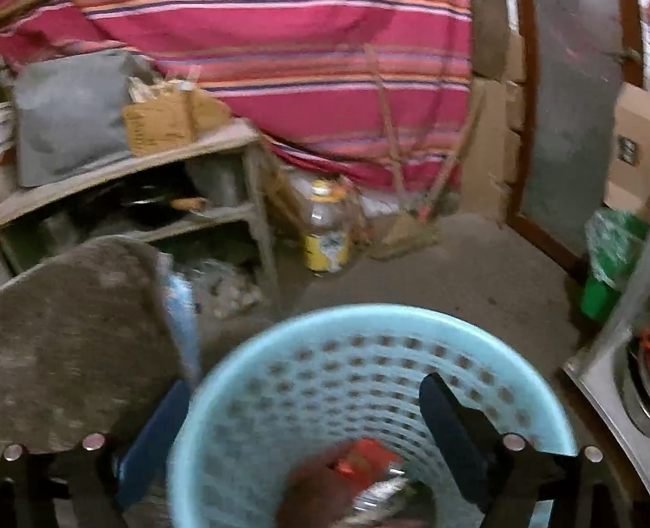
Which is nearer to the camera, would you say: the surface at (437, 317) or the surface at (522, 174)? Answer in JSON.
=> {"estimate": "surface at (437, 317)"}
Work out how far the surface at (522, 174) is from the surface at (437, 317). (in centimetres) Answer in JSON.
=> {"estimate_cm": 136.5}
Distance of the surface at (510, 209) from the lens, in centimetres? Answer in JSON.
=> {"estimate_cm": 136.3}
Tell me the distance from the camera to the surface at (523, 381). (in centimetres) Answer in JSON.
=> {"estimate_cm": 19.1}
Distance, the surface at (58, 250) to the surface at (153, 196), in centimetres? Answer in JSON.
=> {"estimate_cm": 37.5}
How far away from the viewer does the surface at (58, 250) sit, in centimetres? Answer in JSON.
=> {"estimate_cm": 69.8}
Which sits further from the lens, the surface at (362, 142) or the surface at (153, 196)? Answer in JSON.
=> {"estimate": "surface at (362, 142)"}
